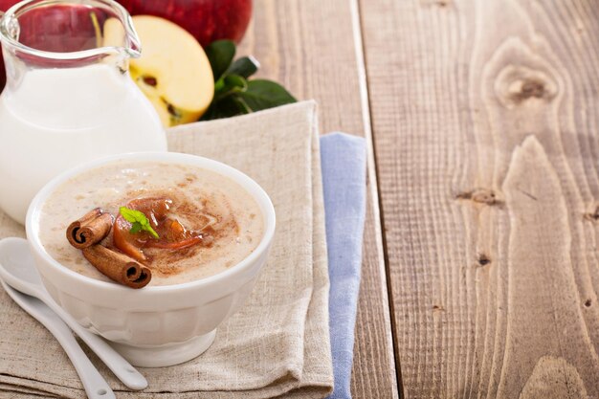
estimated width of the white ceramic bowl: 4.0 inches
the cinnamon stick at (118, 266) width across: 0.5 inches
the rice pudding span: 4.3 inches
